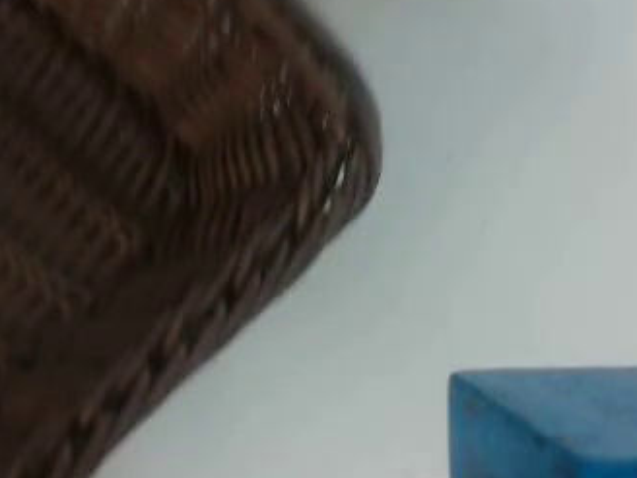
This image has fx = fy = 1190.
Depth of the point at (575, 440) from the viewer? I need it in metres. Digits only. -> 0.090
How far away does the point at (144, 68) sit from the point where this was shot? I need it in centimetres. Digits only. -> 33.1
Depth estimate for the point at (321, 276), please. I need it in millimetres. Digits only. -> 346
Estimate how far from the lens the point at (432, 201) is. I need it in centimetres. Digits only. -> 36.1
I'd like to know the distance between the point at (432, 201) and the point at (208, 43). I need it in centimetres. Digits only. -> 9.0
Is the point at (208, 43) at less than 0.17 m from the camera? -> no
